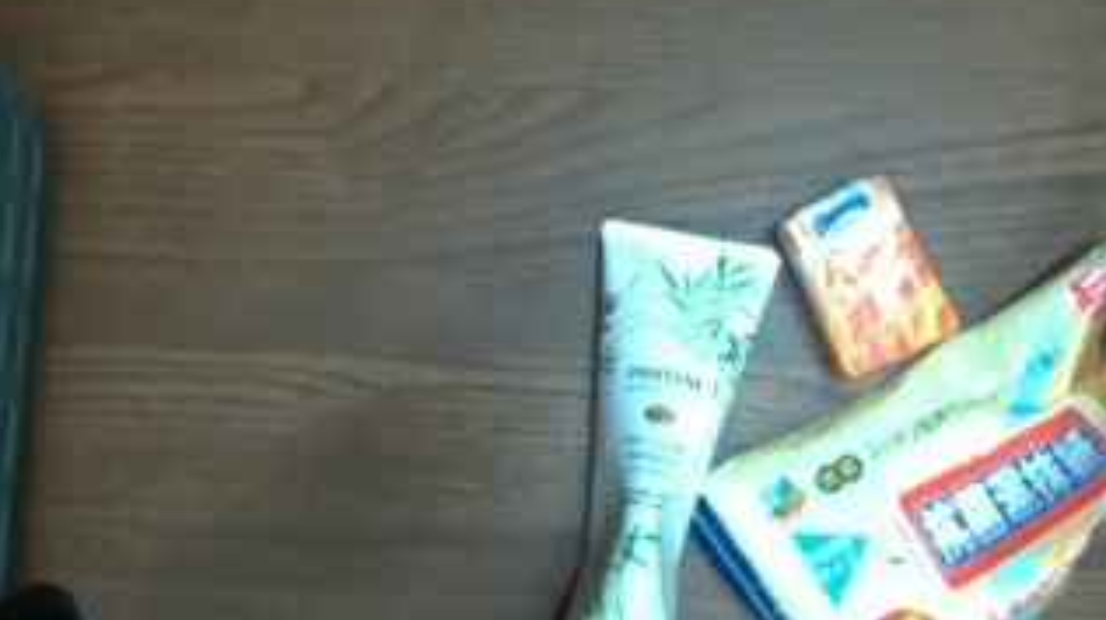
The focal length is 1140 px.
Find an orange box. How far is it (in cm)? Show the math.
Position in the image: (852, 243)
Endpoints: (829, 198), (904, 356)
Span in pixels = √((904 − 829)² + (356 − 198)²) = 175 px
Actual span ≈ 7.4 cm
Depth = focal length × actual span ÷ span in pixels = 1140 × 7.4 ÷ 175 = 48.2 cm
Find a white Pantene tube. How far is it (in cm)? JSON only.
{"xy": [680, 281], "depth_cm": 48.1}
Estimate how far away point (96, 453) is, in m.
0.47
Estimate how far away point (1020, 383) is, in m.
0.47
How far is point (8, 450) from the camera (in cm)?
41.9
